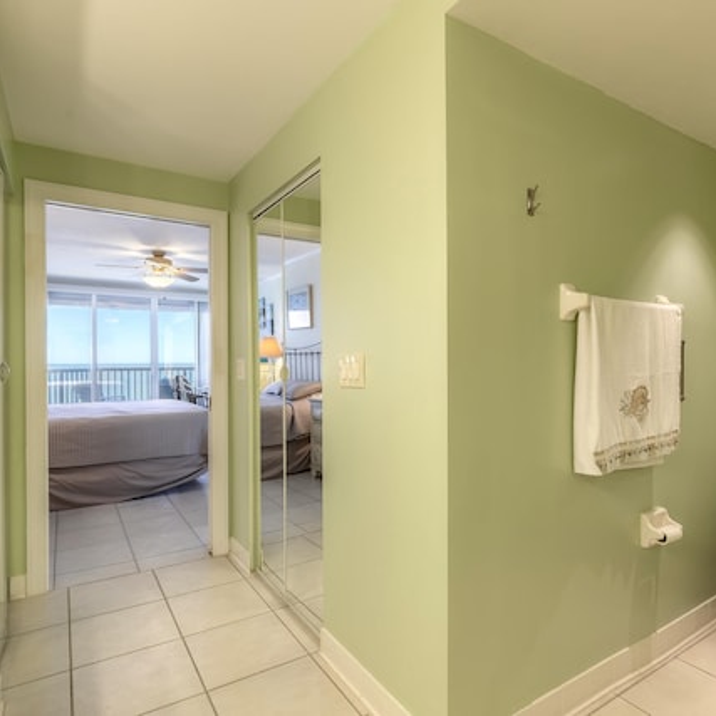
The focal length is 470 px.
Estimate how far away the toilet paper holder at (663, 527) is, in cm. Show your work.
Edge pixels: (639, 527), (682, 527)
Actual span: about 16.8 cm
Span in pixels = 682 - 639 = 43 px
Depth = focal length * actual span / span in pixels = 470 * 16.8 / 43 = 183.6 cm
